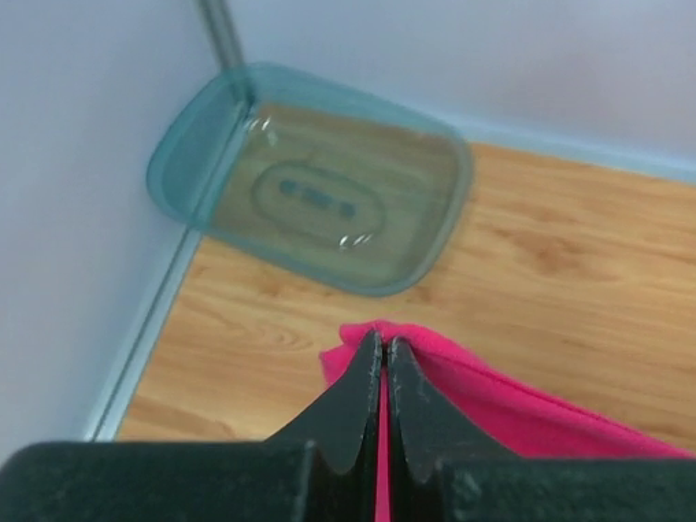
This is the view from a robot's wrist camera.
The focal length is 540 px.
Can you tell how far the spot at pixel (171, 517) is from the camera?
Answer:
Roughly 3.1 centimeters.
nearer the camera? the spot at pixel (318, 167) or the spot at pixel (452, 406)
Answer:
The spot at pixel (452, 406), it seems.
What is the distance between the spot at pixel (318, 167) and the spot at pixel (140, 311), measured point to point?
Answer:
Looks like 28.8 centimeters.
camera to the spot at pixel (361, 352) distance pls
Answer:
Approximately 12.8 centimeters.
What distance separates the spot at pixel (361, 352) from the spot at pixel (452, 406)?
Answer:
Around 3.8 centimeters.
What is the depth value of the spot at pixel (140, 311)?
Answer:
Depth: 64.8 centimeters.
Work out how far the spot at pixel (162, 429) is from the spot at pixel (51, 422).
Answer:
roughly 10.8 centimeters
